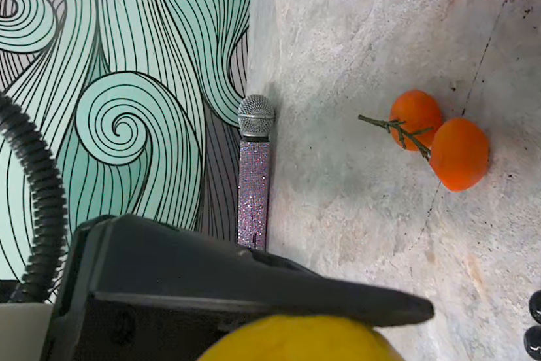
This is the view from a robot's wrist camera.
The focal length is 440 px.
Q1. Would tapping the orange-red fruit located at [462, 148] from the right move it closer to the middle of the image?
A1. yes

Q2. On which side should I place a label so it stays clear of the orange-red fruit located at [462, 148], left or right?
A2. left

